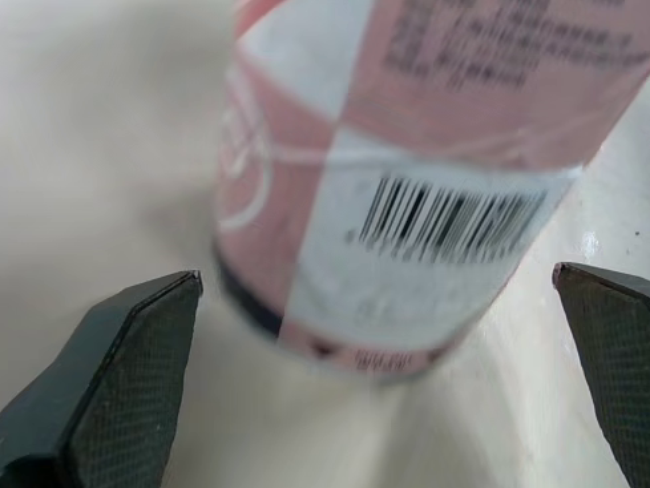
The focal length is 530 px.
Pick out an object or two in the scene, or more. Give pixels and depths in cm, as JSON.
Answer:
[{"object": "tube", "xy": [402, 177], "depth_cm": 6.7}]

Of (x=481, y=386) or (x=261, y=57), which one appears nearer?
(x=261, y=57)

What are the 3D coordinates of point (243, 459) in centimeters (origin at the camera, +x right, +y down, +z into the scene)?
(-1.3, 3.5, 8.6)

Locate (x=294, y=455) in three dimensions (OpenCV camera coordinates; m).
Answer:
(-0.005, 0.035, 0.088)

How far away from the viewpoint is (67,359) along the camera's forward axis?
0.223ft

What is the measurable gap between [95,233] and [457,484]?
0.09m

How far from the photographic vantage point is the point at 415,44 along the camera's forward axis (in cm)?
5.7

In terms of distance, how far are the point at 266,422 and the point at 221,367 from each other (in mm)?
13

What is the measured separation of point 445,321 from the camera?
9.8cm

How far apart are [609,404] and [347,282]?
0.05m

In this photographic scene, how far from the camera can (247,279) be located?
101 millimetres

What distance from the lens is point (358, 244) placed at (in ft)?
0.26

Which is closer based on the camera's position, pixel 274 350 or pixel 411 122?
pixel 411 122

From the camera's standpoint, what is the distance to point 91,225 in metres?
0.11

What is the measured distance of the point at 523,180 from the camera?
6.9 cm

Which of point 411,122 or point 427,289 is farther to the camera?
point 427,289

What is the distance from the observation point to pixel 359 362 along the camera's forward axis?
0.10 meters

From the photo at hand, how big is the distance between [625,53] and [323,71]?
0.116ft
